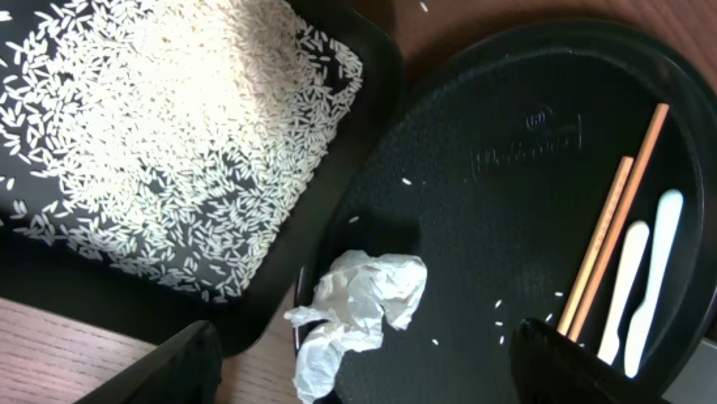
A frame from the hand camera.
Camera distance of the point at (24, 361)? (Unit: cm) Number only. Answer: 23.4
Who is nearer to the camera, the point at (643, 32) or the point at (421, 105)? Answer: point at (421, 105)
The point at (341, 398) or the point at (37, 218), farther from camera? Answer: point at (341, 398)
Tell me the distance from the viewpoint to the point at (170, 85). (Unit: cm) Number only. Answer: 21.3
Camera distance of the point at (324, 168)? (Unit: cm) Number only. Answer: 24.7
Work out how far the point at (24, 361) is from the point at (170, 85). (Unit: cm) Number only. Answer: 17.1
